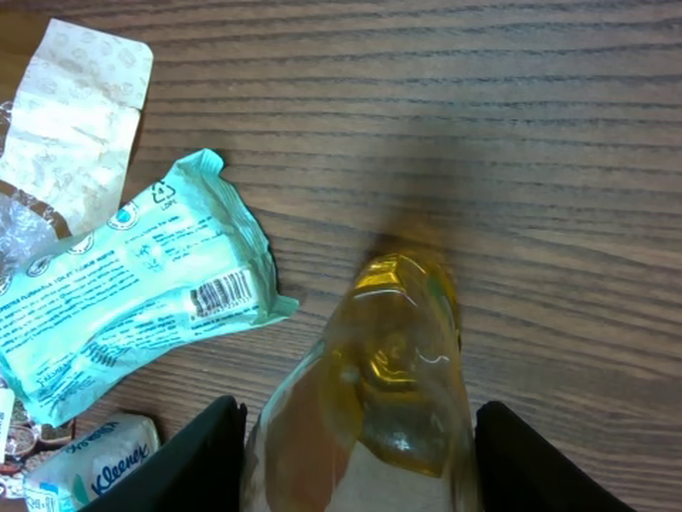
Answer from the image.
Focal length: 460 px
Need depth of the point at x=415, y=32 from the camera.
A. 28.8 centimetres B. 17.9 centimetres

B

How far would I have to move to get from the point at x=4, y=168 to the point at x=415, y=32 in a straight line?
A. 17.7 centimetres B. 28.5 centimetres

A

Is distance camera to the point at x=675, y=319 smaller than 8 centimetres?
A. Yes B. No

B

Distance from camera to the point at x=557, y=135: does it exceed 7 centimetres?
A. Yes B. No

A

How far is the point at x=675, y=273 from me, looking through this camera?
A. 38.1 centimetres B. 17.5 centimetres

B

